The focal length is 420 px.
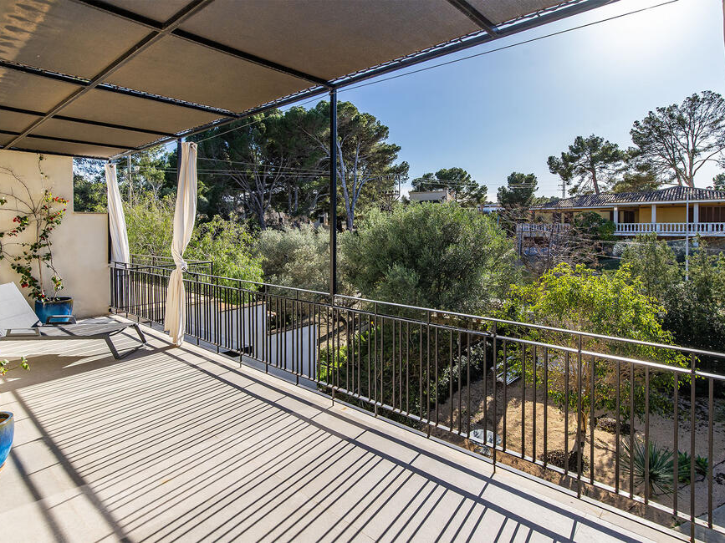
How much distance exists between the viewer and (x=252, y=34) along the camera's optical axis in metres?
2.66

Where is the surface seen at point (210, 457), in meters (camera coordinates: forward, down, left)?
(2.57, 1.12, 0.92)

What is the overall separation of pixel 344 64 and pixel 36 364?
418 centimetres

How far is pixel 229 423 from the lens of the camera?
3008mm

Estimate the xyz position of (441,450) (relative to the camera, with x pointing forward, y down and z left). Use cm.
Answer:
(264, 112, -49)

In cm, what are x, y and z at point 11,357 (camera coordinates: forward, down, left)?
(419, 84, 343)

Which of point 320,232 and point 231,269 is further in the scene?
point 320,232

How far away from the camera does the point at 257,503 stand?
6.97ft

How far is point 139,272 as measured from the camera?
5911mm

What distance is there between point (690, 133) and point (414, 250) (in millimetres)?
23492

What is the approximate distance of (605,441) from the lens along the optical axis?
5848 millimetres

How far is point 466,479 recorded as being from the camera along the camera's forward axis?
2311 mm

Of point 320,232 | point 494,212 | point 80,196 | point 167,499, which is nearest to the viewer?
point 167,499

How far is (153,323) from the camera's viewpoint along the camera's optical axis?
6.03 metres

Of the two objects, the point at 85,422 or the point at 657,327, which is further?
the point at 657,327

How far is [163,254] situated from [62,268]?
4.61 metres

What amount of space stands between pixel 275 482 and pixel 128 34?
2.83m

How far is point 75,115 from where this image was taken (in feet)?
14.6

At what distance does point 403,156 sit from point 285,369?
25090 millimetres

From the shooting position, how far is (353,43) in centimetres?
277

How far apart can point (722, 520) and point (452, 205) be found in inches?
284

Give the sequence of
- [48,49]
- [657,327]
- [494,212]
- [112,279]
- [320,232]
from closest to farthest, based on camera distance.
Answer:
[48,49], [657,327], [112,279], [494,212], [320,232]

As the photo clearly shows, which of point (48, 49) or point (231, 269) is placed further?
point (231, 269)
